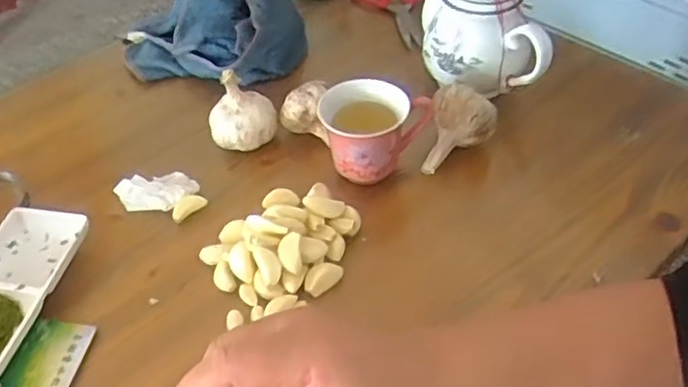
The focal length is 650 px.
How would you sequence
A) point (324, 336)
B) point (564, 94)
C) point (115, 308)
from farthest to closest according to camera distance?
point (564, 94), point (115, 308), point (324, 336)

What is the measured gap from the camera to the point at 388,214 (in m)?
0.535

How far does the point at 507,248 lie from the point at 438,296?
0.071 m

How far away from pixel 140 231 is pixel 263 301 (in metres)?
0.133

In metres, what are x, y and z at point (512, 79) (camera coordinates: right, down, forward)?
(0.151, -0.103, 0.586)

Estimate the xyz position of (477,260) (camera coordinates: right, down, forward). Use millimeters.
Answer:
(103, 51, 499)

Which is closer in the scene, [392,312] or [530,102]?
[392,312]

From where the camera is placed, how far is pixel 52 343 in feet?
1.510

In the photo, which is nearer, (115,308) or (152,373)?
(152,373)

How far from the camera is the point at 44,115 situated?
67.4 cm

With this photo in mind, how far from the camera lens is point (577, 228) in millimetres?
515

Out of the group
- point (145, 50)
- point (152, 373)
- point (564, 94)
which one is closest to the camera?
point (152, 373)

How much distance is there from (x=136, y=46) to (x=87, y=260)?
296 mm

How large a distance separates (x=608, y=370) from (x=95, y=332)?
34.7cm

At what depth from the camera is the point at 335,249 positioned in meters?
0.497

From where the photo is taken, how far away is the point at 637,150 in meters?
0.571

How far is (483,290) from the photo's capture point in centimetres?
47.6

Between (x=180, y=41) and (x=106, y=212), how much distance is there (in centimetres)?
21.3

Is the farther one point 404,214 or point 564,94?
point 564,94

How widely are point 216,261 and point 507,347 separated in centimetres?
23.3

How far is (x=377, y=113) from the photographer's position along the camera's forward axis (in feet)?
1.786

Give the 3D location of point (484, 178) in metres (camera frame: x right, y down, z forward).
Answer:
(0.120, -0.012, 0.556)

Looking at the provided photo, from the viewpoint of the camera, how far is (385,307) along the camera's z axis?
18.76 inches
